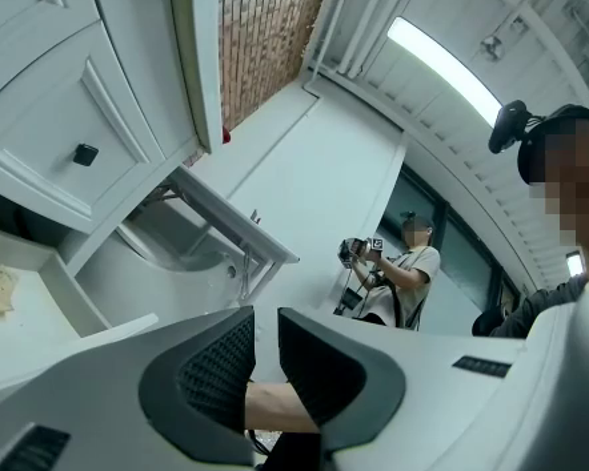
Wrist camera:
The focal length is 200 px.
[request] how far away is point x=439, y=85 from the camera in this shot
[reply] 1.39 meters
[request] what is distance of point x=393, y=64 to the camera
[reply] 1.45 meters
[request] What's the distance from my viewpoint to point x=441, y=272?
[reply] 2.27 meters
